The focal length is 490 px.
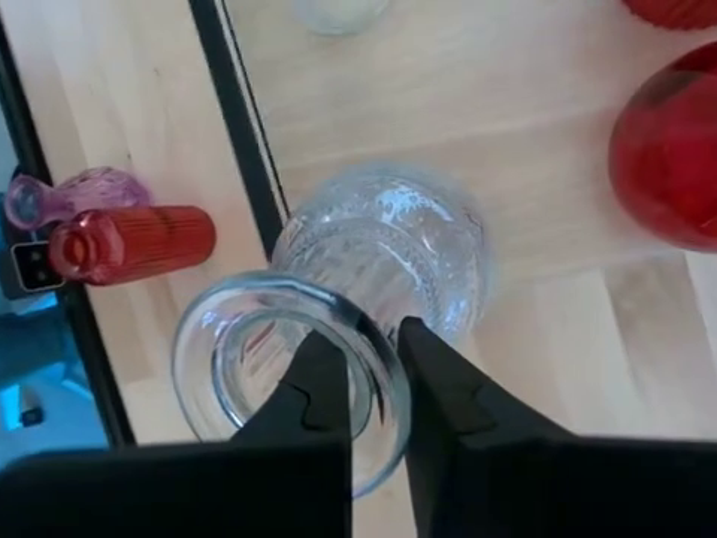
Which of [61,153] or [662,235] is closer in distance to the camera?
[662,235]

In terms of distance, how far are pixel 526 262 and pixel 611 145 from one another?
5.5 cm

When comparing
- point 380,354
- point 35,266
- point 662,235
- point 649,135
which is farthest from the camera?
point 35,266

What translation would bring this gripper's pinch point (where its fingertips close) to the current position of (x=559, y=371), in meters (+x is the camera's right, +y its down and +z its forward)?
(0.140, 0.054, 0.245)

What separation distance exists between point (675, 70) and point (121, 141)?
408mm

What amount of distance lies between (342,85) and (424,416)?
17.6 cm

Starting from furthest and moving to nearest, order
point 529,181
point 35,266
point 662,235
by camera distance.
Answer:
point 35,266 > point 529,181 > point 662,235

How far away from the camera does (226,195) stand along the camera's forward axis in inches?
15.76

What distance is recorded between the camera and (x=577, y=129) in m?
0.20

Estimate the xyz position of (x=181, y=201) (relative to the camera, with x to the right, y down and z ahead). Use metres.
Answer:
(-0.155, -0.059, 0.411)

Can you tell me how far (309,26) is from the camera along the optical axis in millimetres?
213

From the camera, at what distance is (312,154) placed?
225 mm

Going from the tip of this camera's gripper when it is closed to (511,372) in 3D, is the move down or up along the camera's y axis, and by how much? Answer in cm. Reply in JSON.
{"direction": "down", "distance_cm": 5.8}

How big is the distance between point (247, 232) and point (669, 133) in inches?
12.20

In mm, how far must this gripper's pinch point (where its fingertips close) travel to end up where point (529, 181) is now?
131

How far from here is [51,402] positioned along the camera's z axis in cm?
146.2

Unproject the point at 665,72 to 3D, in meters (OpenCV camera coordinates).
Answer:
(0.103, -0.066, 0.171)

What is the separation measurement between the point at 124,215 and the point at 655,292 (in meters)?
0.35

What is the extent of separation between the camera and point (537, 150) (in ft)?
0.67

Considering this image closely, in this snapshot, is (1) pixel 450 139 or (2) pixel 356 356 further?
(1) pixel 450 139

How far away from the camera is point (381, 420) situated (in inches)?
3.79

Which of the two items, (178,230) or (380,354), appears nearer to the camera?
(380,354)

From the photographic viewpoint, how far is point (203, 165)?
1.318 feet

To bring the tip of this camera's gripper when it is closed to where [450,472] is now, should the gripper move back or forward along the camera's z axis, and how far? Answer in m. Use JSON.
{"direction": "back", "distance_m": 0.040}

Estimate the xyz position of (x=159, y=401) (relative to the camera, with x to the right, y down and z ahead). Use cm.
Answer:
(-18.8, 12.4, 44.1)

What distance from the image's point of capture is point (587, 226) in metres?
0.20

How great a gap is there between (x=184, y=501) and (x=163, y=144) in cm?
42.5
